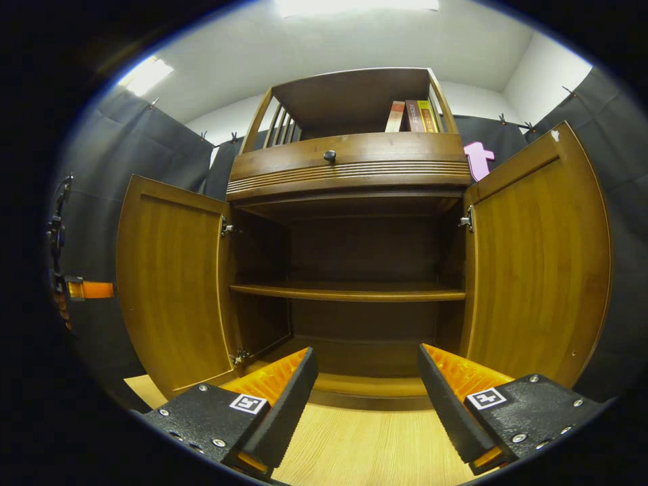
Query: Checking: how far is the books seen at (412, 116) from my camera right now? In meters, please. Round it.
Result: 0.57 meters
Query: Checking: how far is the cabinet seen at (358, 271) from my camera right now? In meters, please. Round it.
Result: 0.81 meters
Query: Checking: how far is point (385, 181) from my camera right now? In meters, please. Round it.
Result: 0.40 meters
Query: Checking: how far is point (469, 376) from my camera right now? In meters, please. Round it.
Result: 0.07 meters
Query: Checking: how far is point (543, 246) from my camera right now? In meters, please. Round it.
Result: 0.15 meters
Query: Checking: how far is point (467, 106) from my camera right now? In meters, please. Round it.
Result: 1.13 meters
